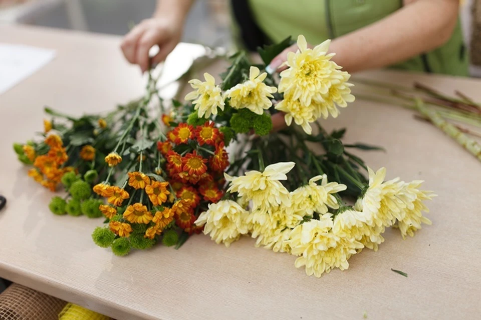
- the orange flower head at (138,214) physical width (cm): 3.3
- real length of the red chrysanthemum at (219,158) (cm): 3.5
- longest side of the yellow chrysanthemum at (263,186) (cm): 6.9
